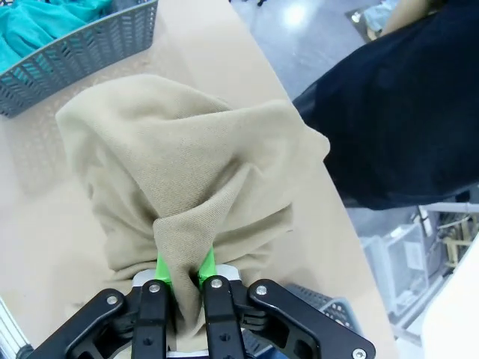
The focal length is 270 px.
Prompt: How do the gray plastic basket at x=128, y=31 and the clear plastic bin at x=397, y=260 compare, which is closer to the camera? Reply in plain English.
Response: It's the gray plastic basket.

